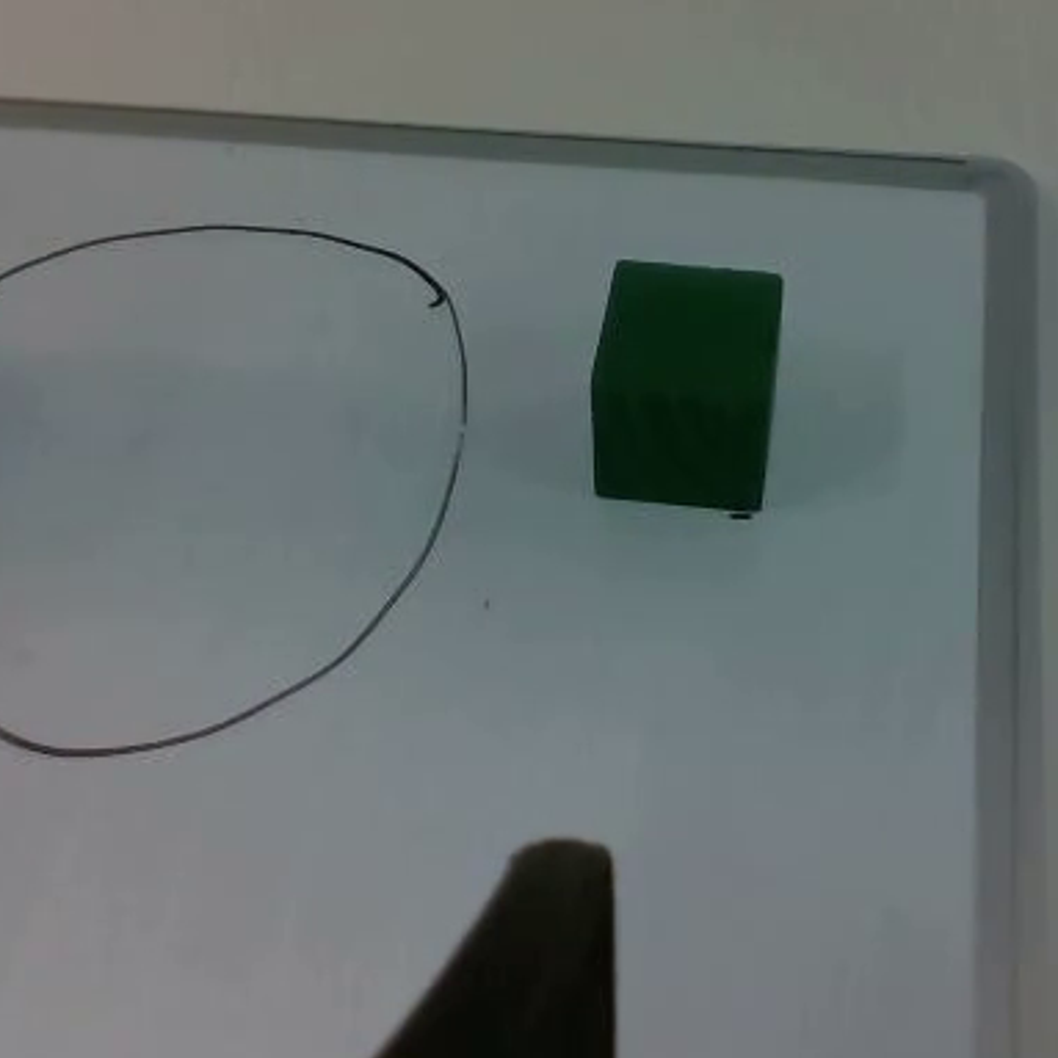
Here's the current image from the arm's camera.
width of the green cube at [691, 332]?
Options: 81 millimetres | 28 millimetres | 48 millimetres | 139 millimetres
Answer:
48 millimetres
